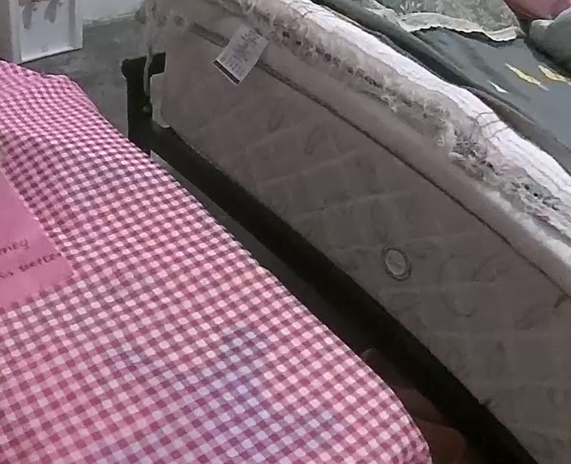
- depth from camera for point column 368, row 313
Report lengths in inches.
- It's about 25.7 in away.
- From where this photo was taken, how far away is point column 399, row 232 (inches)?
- That's 23.6 in.
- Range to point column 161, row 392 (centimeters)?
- It's 27.6 cm away.
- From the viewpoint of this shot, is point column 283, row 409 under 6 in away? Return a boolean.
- false
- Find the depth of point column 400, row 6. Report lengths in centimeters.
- Depth: 75.0 cm.
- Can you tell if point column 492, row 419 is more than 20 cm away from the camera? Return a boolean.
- true
